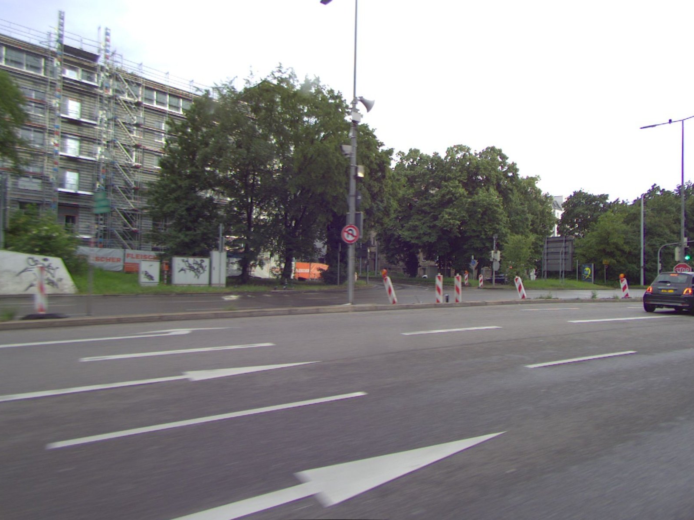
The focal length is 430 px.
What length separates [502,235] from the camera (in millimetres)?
47732

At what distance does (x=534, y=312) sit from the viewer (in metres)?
13.2

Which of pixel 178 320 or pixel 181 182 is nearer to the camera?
pixel 178 320

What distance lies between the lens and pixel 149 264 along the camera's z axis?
24917 mm

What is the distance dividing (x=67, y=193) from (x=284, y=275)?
75.9 ft

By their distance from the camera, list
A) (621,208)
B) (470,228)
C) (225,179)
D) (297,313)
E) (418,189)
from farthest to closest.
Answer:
(621,208)
(418,189)
(470,228)
(225,179)
(297,313)

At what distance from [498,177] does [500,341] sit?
165 ft

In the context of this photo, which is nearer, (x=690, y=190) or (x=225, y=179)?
(x=225, y=179)

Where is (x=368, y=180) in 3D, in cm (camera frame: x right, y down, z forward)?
(151, -555, 3130)

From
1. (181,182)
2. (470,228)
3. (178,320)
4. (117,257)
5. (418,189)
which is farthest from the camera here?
(418,189)

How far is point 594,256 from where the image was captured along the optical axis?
61.5m

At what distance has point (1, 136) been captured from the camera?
21.7 metres

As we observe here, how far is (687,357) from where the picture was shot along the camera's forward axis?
716cm

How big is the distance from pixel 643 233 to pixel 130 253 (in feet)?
215

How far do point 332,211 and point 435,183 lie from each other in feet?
87.5

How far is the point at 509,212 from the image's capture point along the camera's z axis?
5503 centimetres

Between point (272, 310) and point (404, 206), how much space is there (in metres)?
44.7

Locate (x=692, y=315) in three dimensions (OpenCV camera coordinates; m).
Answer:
(10.66, 1.65, 13.37)

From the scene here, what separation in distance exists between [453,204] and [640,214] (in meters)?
36.7

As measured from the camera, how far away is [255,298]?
1977cm

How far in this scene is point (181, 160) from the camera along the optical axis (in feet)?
95.6

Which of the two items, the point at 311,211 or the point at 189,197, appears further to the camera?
the point at 311,211

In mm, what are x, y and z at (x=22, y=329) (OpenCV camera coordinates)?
(-6301, 1307, 8179)
